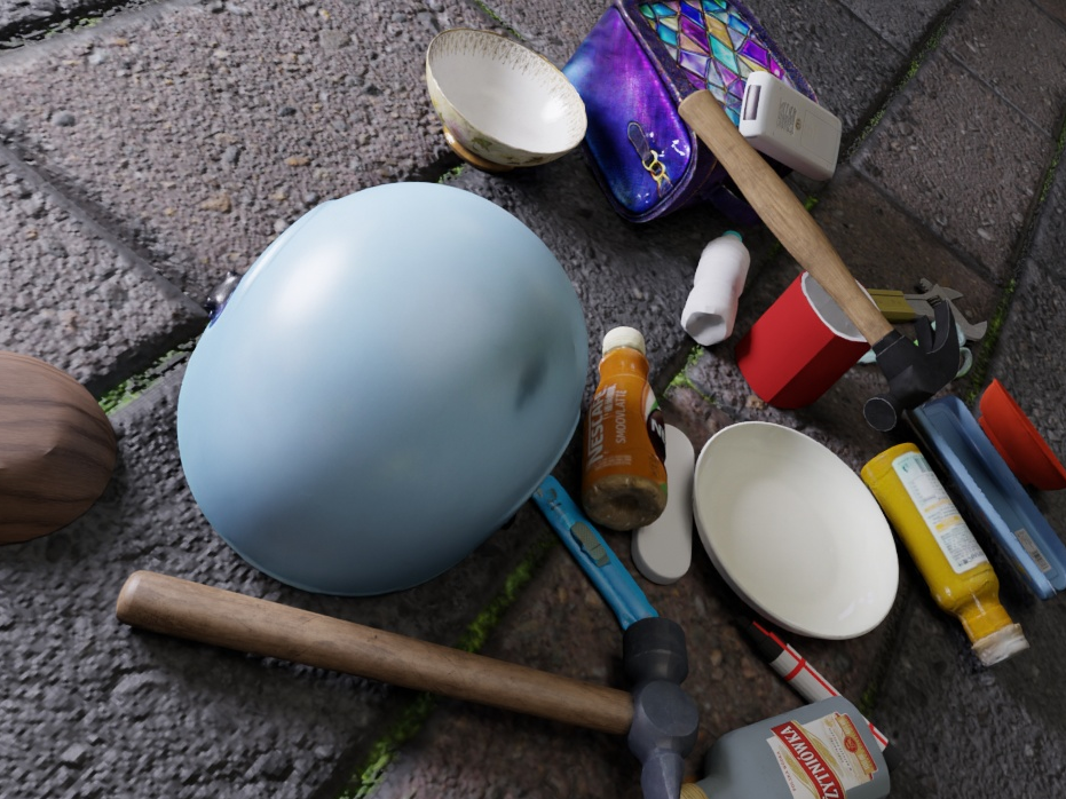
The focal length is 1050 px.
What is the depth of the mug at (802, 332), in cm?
90.1
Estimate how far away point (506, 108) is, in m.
0.85
